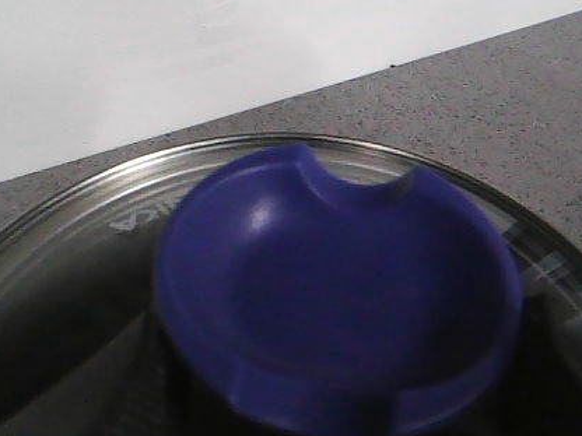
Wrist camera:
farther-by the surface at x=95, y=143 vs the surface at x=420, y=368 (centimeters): 29.3
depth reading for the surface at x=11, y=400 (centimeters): 15.8
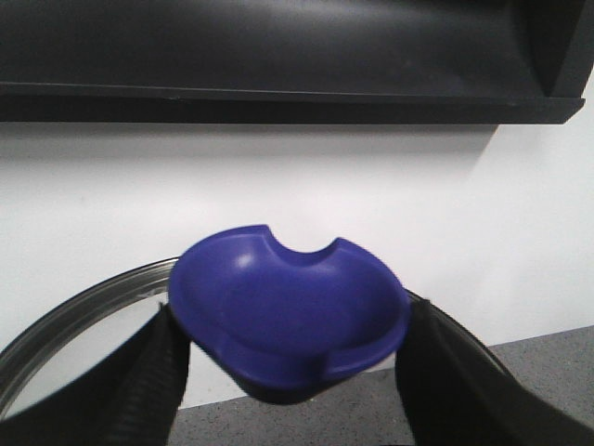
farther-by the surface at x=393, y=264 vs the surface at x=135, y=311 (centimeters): 7.4
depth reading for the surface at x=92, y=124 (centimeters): 31.4
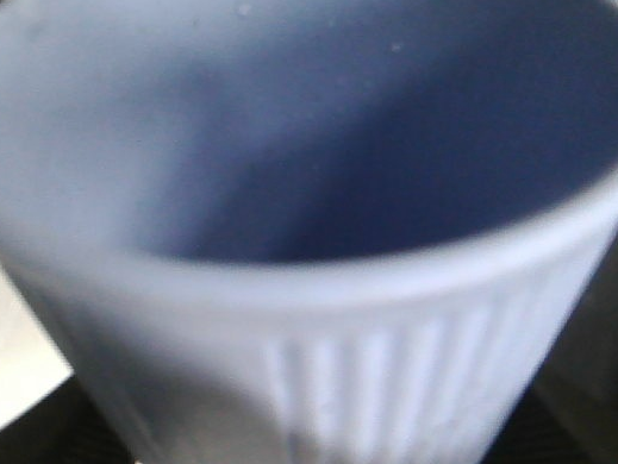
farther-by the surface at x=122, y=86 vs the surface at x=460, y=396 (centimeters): 2.8
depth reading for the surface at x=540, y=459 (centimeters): 8.5
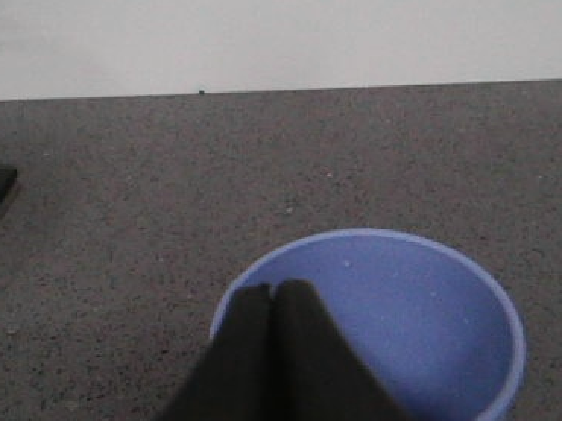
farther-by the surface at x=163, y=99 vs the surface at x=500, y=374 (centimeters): 34.1
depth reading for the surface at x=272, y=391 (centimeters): 9.4
